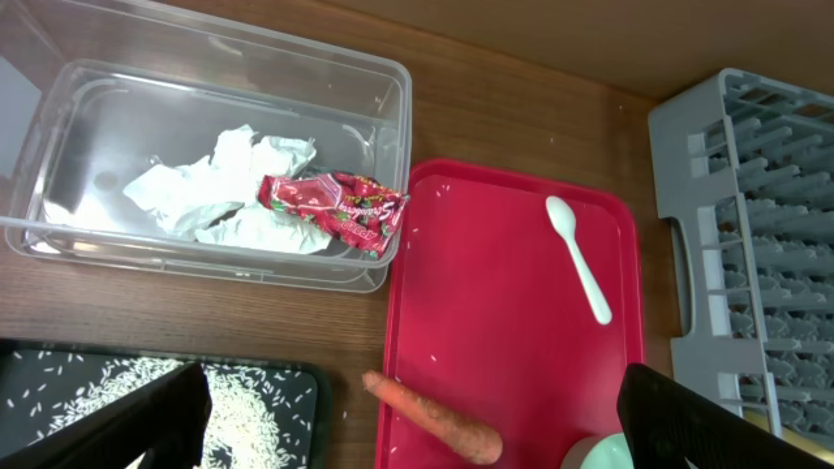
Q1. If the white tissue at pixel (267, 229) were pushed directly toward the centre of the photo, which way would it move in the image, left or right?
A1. right

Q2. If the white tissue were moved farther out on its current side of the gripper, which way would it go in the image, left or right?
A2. left

